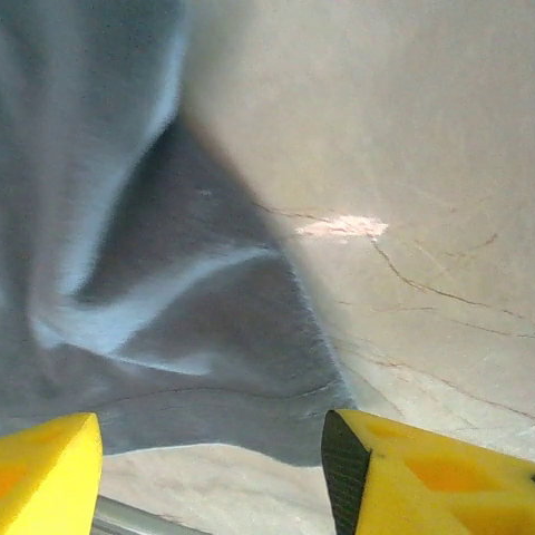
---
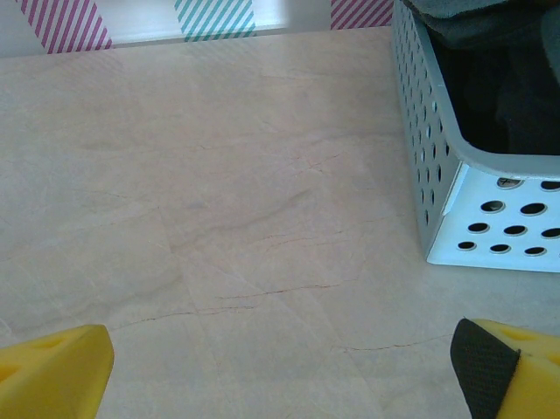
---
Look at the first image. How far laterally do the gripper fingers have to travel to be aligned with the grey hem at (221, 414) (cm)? Maybe 0.4 cm to the right.
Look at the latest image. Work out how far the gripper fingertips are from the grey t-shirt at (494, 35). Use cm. Distance is 15.1 cm.
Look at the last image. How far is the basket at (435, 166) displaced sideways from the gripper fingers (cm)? 7.2 cm to the right to line up with the basket at (435, 166).
